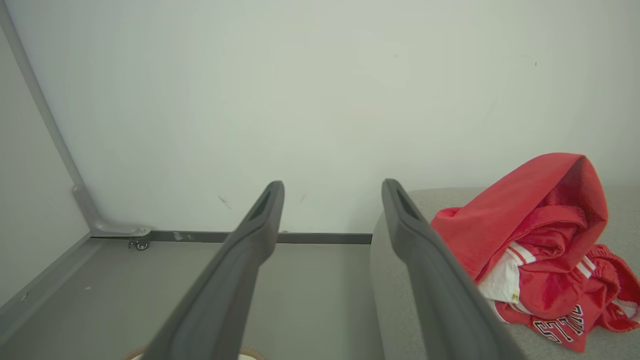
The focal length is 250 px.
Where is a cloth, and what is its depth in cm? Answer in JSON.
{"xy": [521, 235], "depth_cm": 25.5}
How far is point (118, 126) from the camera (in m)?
0.749
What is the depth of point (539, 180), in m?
0.250
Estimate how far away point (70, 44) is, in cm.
63.9
